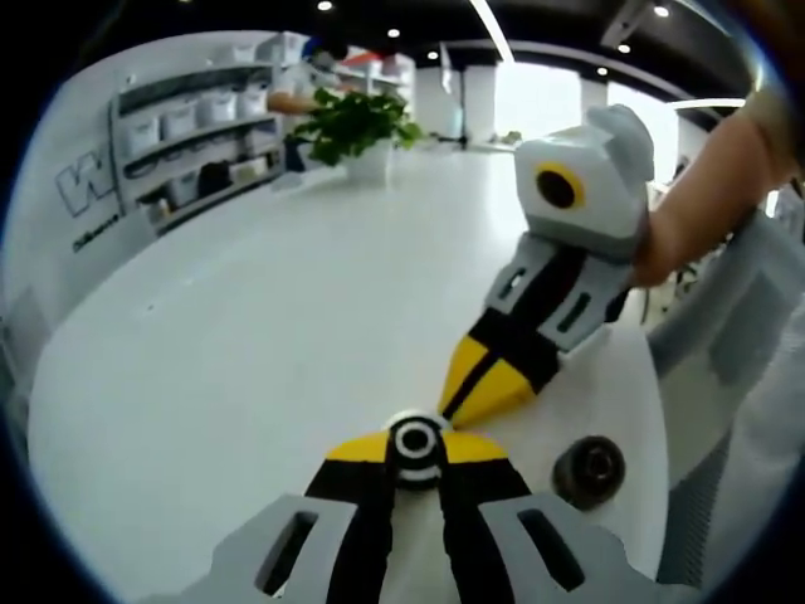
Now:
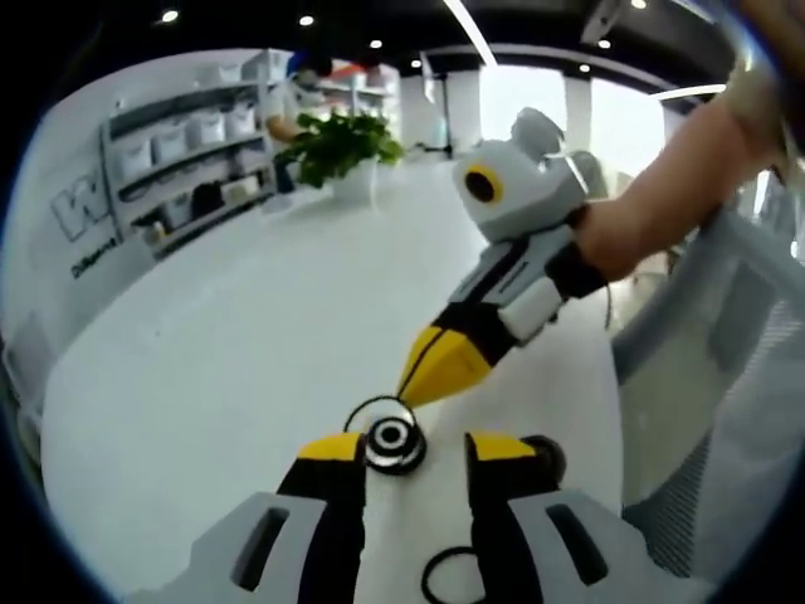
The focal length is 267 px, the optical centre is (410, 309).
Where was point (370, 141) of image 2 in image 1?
[388, 120]
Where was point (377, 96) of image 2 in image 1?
[392, 84]
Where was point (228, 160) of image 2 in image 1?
[237, 140]
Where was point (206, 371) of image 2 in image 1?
[201, 352]
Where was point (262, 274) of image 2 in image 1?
[269, 250]
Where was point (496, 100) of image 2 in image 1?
[512, 96]
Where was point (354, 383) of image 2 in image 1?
[375, 373]
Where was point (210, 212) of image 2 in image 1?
[217, 191]
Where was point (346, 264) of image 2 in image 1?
[363, 242]
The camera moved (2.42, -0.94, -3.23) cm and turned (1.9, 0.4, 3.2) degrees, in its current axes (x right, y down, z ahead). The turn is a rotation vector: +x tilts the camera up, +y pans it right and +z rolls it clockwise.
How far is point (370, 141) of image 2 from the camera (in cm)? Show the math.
Match in image 1: (388, 120)
Lens distortion: too large to triangulate
Depth ≈ 60.9 cm
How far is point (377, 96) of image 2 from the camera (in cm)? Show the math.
Match in image 1: (392, 84)
Lens distortion: too large to triangulate
Depth ≈ 313.3 cm
